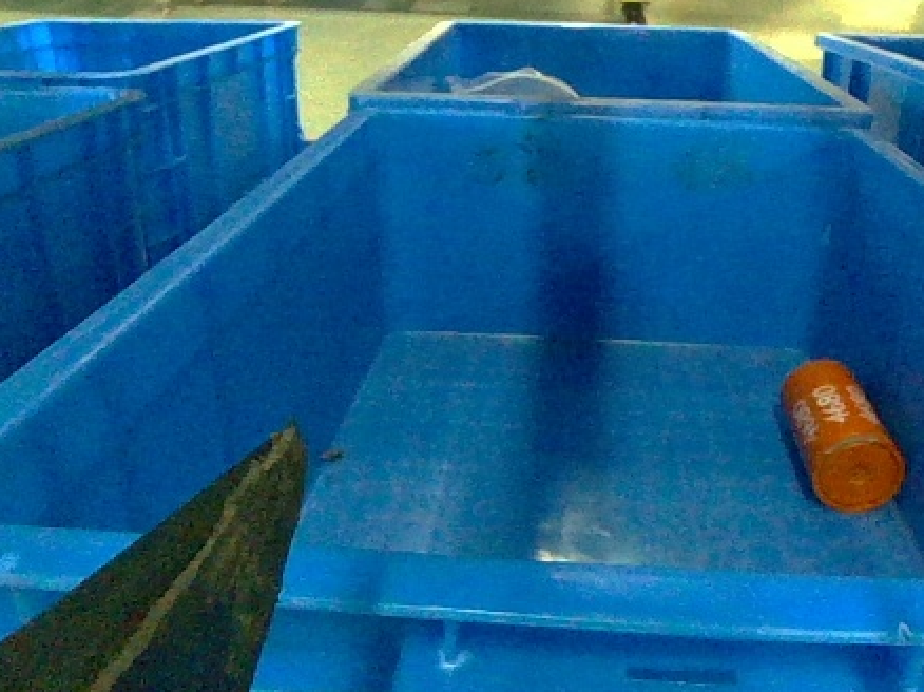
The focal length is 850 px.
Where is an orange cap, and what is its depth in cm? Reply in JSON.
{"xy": [853, 460], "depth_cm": 41.0}
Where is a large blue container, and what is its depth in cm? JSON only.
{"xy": [699, 625], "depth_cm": 14.9}
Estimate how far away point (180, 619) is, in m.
0.07
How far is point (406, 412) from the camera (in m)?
0.50
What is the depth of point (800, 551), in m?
0.40
